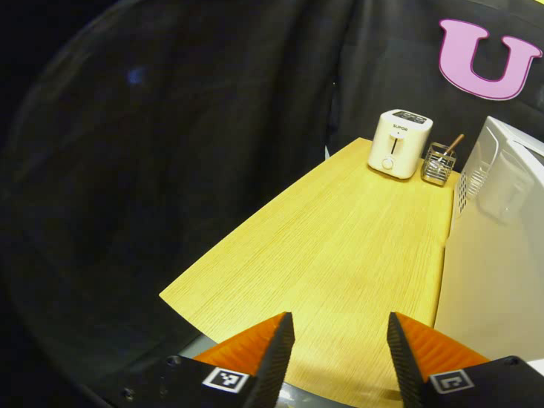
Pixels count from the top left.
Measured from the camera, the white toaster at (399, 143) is 49.4 centimeters away.
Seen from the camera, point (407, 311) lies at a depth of 25.8 centimeters.
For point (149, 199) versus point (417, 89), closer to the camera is point (149, 199).
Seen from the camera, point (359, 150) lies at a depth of 70.7 centimeters.
